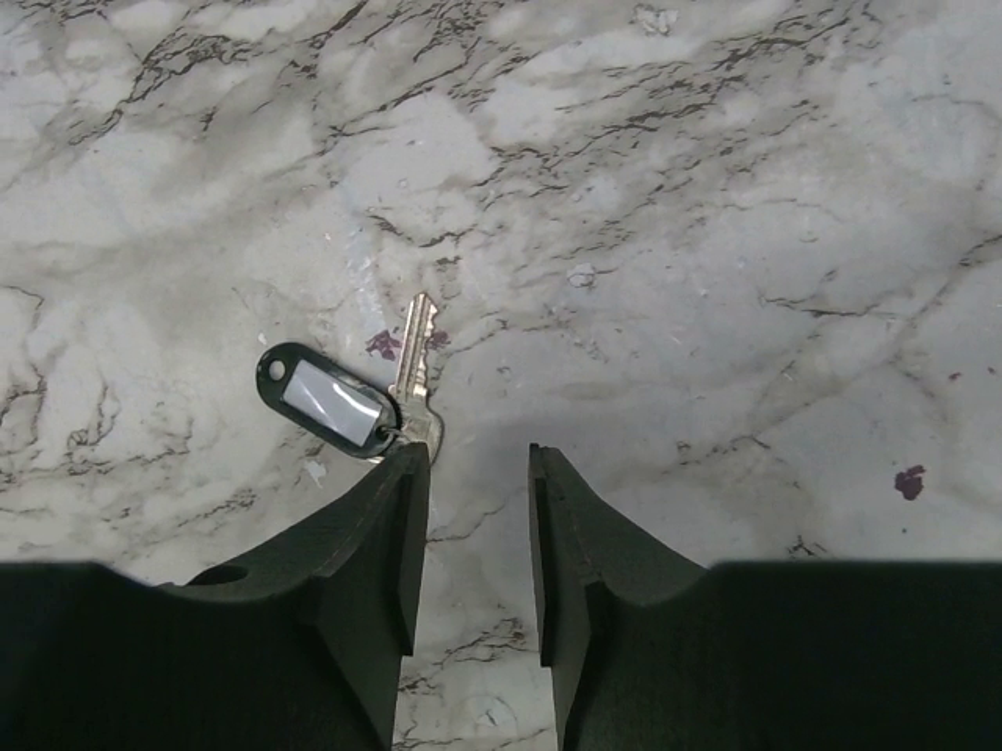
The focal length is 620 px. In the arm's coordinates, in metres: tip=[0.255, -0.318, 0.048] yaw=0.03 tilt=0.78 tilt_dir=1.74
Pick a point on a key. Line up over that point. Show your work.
Key: pixel (418, 423)
Where the gripper would land: (498, 435)
Error right in the picture: about -0.024 m
Error up in the picture: about 0.004 m
Picture right, in the arm's axes = (cos(yaw), sin(yaw)) = (cos(0.03), sin(0.03)) = (1.000, 0.030)
Picture up, in the arm's axes = (-sin(yaw), cos(yaw)) = (-0.030, 1.000)
Move = error right * picture right + error up * picture up = -0.024 * (1.000, 0.030) + 0.004 * (-0.030, 1.000) = (-0.024, 0.003) m
Goal = tip + move = (0.255, -0.318) + (-0.024, 0.003) = (0.231, -0.315) m
Distance to move = sqrt((-0.024)^2 + 0.003^2) = 0.024 m
Already lined up (within 0.02 m)? 0.024 >= 0.02, so no
